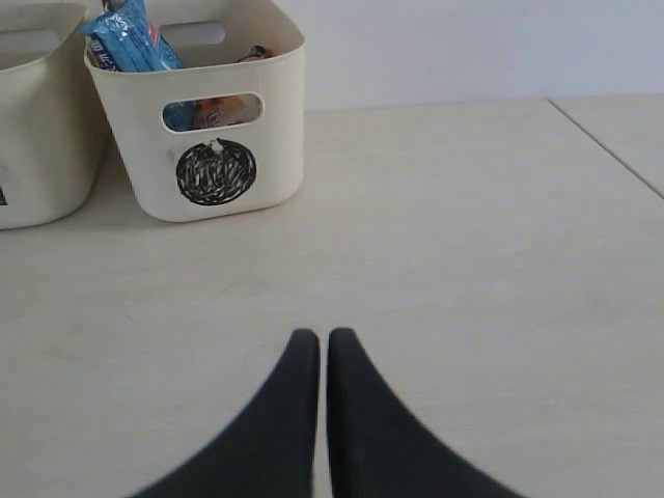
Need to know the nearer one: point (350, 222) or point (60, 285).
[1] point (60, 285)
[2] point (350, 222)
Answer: [1]
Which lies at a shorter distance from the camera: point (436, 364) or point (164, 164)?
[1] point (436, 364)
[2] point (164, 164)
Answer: [1]
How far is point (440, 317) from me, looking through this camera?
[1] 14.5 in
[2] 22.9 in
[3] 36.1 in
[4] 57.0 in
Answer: [1]
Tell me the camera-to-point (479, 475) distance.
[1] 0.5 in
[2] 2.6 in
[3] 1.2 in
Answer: [2]
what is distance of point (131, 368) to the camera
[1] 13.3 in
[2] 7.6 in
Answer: [1]
